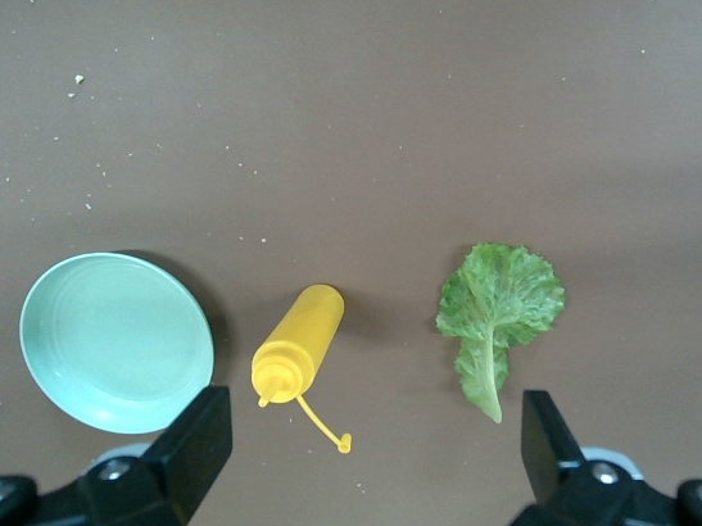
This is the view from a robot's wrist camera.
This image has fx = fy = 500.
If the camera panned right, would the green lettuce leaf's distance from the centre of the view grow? no
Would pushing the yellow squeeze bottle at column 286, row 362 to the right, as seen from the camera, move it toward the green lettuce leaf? yes
